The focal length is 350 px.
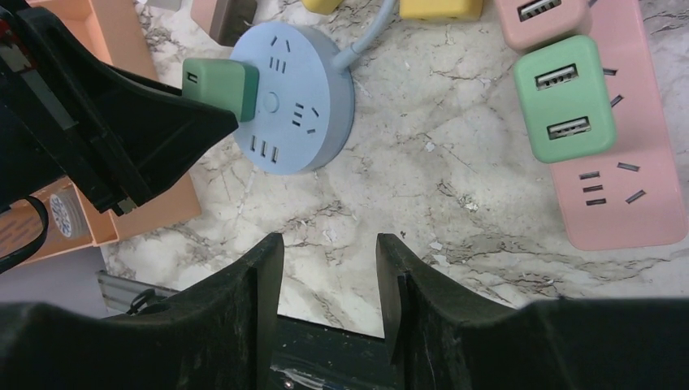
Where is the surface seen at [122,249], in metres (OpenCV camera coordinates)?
(-0.354, 0.081, 0.550)

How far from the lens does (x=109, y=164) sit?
0.174 m

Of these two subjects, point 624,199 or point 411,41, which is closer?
point 624,199

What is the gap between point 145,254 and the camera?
1.668 feet

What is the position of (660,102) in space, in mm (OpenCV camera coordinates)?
(125, -38, 139)

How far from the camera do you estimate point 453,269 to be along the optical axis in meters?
0.238

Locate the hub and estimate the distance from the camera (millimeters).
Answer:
[305, 114], 239 millimeters

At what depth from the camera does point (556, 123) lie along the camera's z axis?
12.3 centimetres

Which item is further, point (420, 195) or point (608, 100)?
point (420, 195)

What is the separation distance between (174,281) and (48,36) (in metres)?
0.396

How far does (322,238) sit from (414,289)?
0.709 ft

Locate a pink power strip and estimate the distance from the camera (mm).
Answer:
[626, 162], 149 mm

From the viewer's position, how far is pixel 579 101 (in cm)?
11.8

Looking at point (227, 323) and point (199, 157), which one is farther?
point (199, 157)

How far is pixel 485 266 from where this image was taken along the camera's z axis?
0.225m

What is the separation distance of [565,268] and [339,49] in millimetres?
198

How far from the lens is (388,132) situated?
0.240 meters

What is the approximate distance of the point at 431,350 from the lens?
6.3 cm

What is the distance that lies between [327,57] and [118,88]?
124 mm
